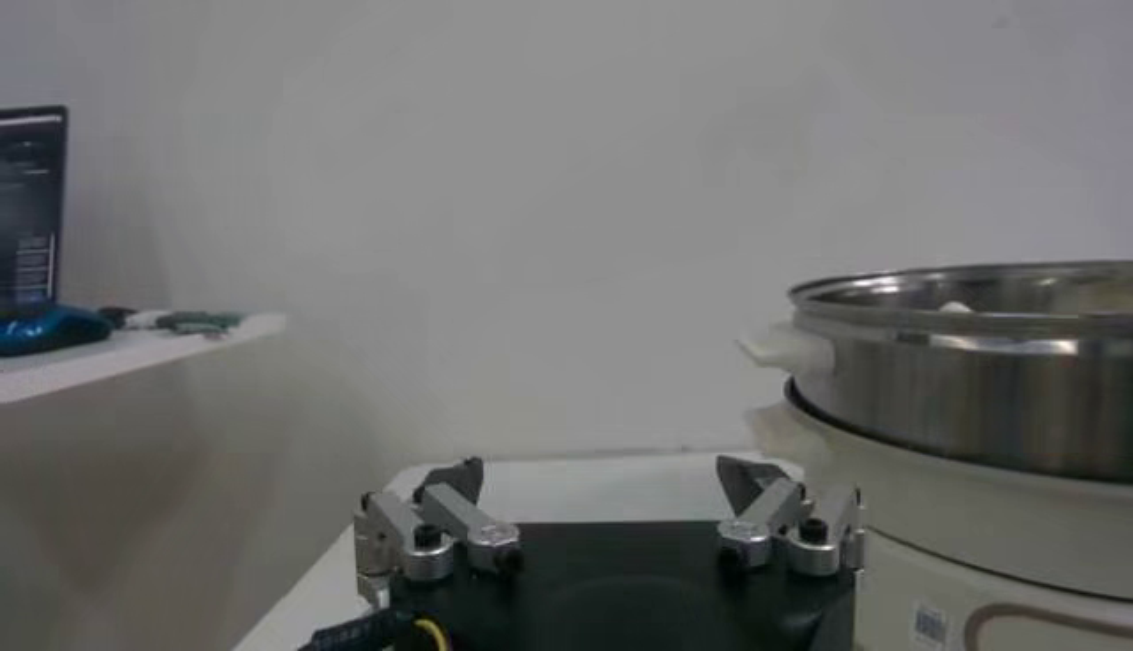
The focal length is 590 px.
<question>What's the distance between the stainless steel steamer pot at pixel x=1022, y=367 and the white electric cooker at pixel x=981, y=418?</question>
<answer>2.9 centimeters.</answer>
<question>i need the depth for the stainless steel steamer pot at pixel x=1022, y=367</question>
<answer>25.2 centimeters.</answer>
